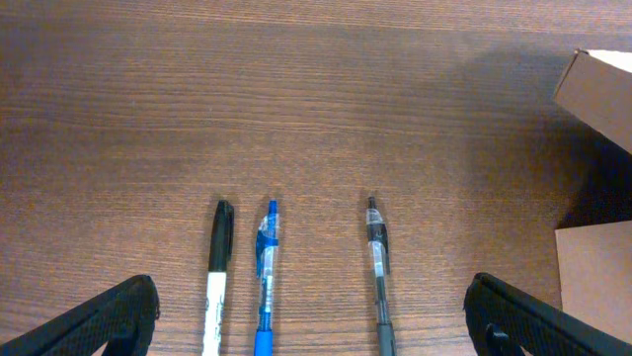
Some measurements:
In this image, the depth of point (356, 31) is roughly 11.3 inches.
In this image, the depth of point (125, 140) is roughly 9.9 inches.
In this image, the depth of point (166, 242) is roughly 9.2 inches.
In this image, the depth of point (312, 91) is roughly 10.6 inches.
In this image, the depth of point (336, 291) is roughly 9.0 inches.
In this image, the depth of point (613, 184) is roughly 10.1 inches.
